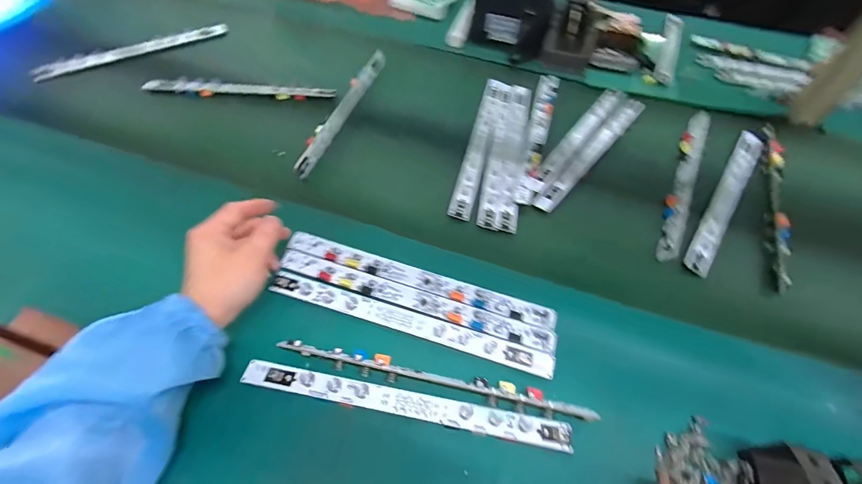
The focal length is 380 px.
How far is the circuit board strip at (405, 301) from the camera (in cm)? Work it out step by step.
Edge pixels: (283, 259), (555, 345)
Physical size ≈ 29.1 cm
Size in pixels = sqrt((555 - 283)^2 + (345 - 259)^2) = 285 px
Depth = focal length * physical size / size in pixels = 380 * 29.1 / 285 = 38.8 cm
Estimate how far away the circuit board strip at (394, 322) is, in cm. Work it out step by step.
Edge pixels: (273, 280), (553, 368)
Physical size ≈ 29.2 cm
Size in pixels = sqrt((553 - 273)^2 + (368 - 280)^2) = 294 px
Depth = focal length * physical size / size in pixels = 380 * 29.2 / 294 = 37.7 cm
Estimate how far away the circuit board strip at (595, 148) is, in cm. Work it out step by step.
Edge pixels: (637, 100), (539, 209)
Physical size ≈ 20.6 cm
Size in pixels = sqrt((637 - 539)^2 + (209 - 100)^2) = 147 px
Depth = focal length * physical size / size in pixels = 380 * 20.6 / 147 = 53.3 cm
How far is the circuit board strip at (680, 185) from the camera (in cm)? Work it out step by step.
Edge pixels: (699, 111), (664, 262)
Physical size ≈ 20.6 cm
Size in pixels = sqrt((699 - 664)^2 + (262 - 111)^2) = 155 px
Depth = focal length * physical size / size in pixels = 380 * 20.6 / 155 = 50.5 cm
